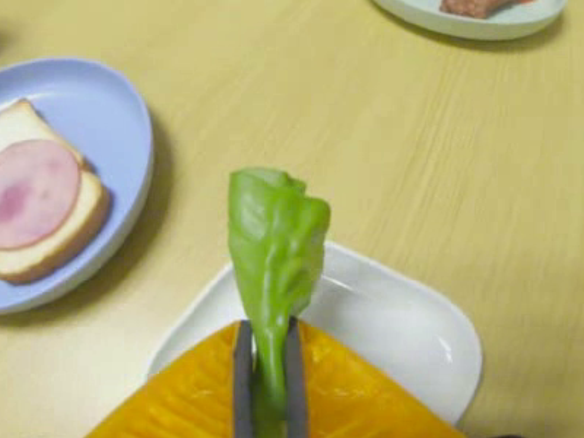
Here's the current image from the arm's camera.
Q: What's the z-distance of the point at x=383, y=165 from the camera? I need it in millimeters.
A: The depth is 293 millimeters.
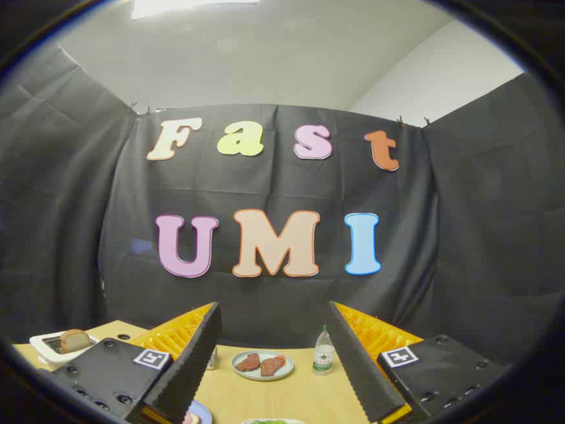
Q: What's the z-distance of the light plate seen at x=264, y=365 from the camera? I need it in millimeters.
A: The depth is 502 millimeters.
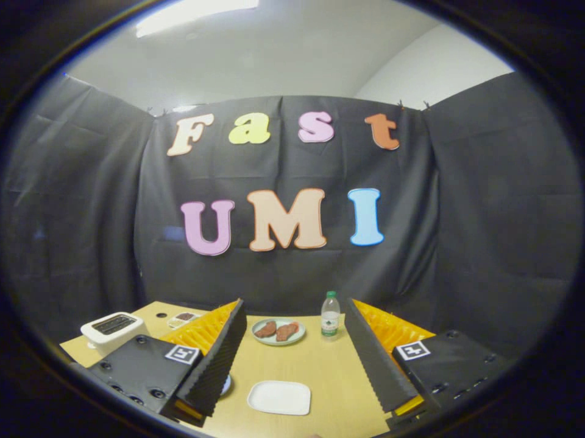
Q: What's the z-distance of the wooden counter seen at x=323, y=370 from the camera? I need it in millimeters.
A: The depth is 403 millimeters.
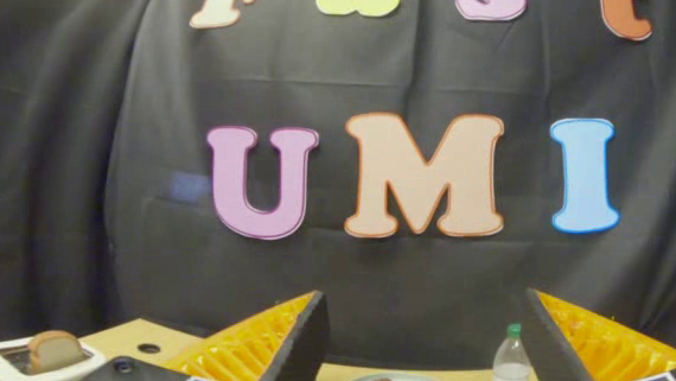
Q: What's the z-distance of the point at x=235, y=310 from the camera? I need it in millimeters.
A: The depth is 953 millimeters.
